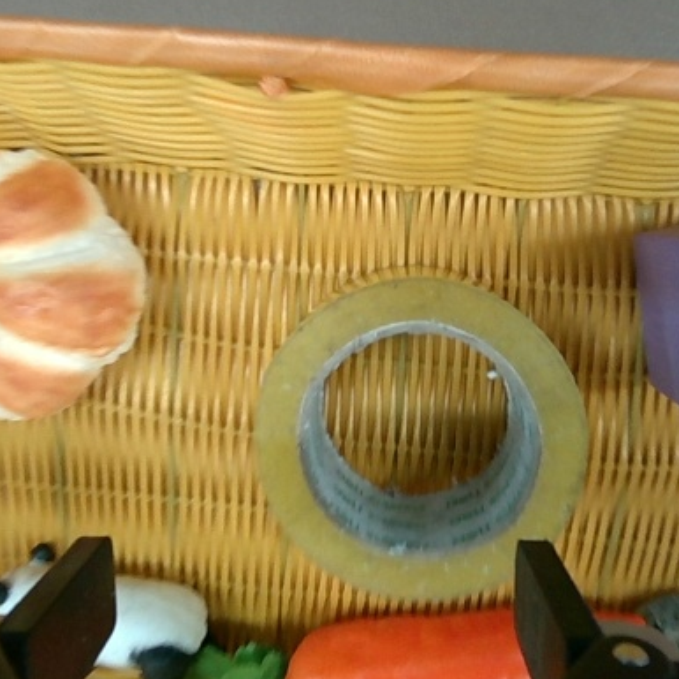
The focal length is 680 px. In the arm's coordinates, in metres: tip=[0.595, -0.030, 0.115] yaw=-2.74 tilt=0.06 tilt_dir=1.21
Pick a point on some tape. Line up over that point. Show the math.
Tape: at (408, 310)
Where the gripper would land: (344, 437)
Error right in the image ≈ 0.026 m
Error up in the image ≈ 0.058 m
Image right, in the arm's axes = (cos(yaw), sin(yaw)) = (cos(-2.74), sin(-2.74)) = (-0.920, -0.391)
Image up, in the arm's axes = (-sin(yaw), cos(yaw)) = (0.391, -0.920)
Move = error right × image right + error up × image up = 0.026 × (-0.920, -0.391) + 0.058 × (0.391, -0.920) = (-0.001, -0.064) m
New position = tip + move = (0.595, -0.030) + (-0.001, -0.064) = (0.594, -0.094) m
Distance to move = √((-0.001)² + (-0.064)²) = 0.064 m
Lined up to begin with (within 0.02 m)? 0.064 ≥ 0.02, so no
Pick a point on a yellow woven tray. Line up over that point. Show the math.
Yellow woven tray: at (319, 64)
Where the gripper would land: (344, 437)
Error right in the image ≈ -0.001 m
Error up in the image ≈ 0.133 m
Image right, in the arm's axes = (cos(yaw), sin(yaw)) = (cos(-2.74), sin(-2.74)) = (-0.920, -0.391)
Image up, in the arm's axes = (-sin(yaw), cos(yaw)) = (0.391, -0.920)
Move = error right × image right + error up × image up = -0.001 × (-0.920, -0.391) + 0.133 × (0.391, -0.920) = (0.053, -0.122) m
New position = tip + move = (0.595, -0.030) + (0.053, -0.122) = (0.648, -0.152) m
Distance to move = √(0.053² + (-0.122)²) = 0.133 m
Lined up to begin with (within 0.02 m)? 0.133 ≥ 0.02, so no
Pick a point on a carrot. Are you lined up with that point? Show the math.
Carrot: at (440, 667)
Where the gripper would land: (344, 437)
Error right in the image ≈ 0.038 m
Error up in the image ≈ -0.087 m
Image right, in the arm's axes = (cos(yaw), sin(yaw)) = (cos(-2.74), sin(-2.74)) = (-0.920, -0.391)
Image up, in the arm's axes = (-sin(yaw), cos(yaw)) = (0.391, -0.920)
Move = error right × image right + error up × image up = 0.038 × (-0.920, -0.391) + (-0.087) × (0.391, -0.920) = (-0.069, 0.065) m
New position = tip + move = (0.595, -0.030) + (-0.069, 0.065) = (0.526, 0.035) m
Distance to move = √((-0.069)² + 0.065²) = 0.095 m
Lined up (within 0.02 m)? 0.095 ≥ 0.02, so no
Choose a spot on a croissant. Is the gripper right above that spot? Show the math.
Croissant: at (27, 285)
Where the gripper would land: (344, 437)
Error right in the image ≈ -0.100 m
Error up in the image ≈ 0.067 m
Image right, in the arm's axes = (cos(yaw), sin(yaw)) = (cos(-2.74), sin(-2.74)) = (-0.920, -0.391)
Image up, in the arm's axes = (-sin(yaw), cos(yaw)) = (0.391, -0.920)
Move = error right × image right + error up × image up = -0.100 × (-0.920, -0.391) + 0.067 × (0.391, -0.920) = (0.118, -0.023) m
New position = tip + move = (0.595, -0.030) + (0.118, -0.023) = (0.713, -0.053) m
Distance to move = √(0.118² + (-0.023)²) = 0.120 m
Lined up (within 0.02 m)? 0.120 ≥ 0.02, so no
